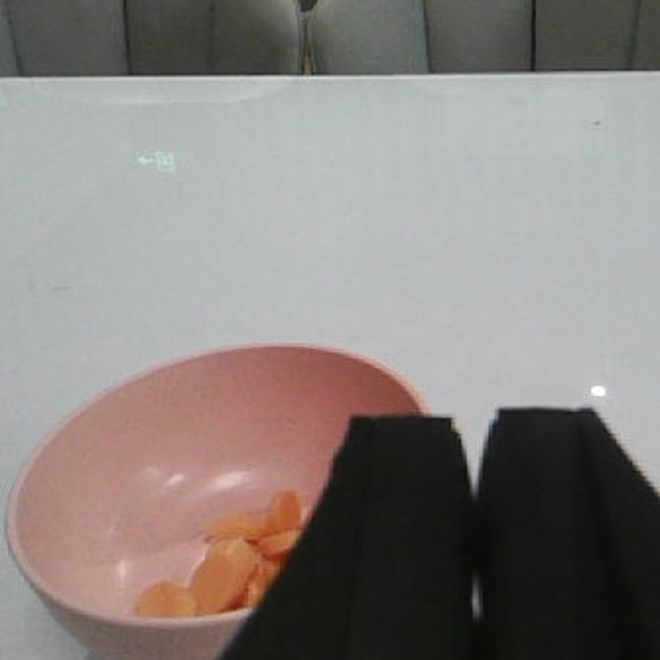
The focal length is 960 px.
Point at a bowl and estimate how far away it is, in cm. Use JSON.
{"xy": [192, 442], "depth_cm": 37.8}
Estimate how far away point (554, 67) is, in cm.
111.4
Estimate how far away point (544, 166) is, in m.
0.671
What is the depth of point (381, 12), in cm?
106.8
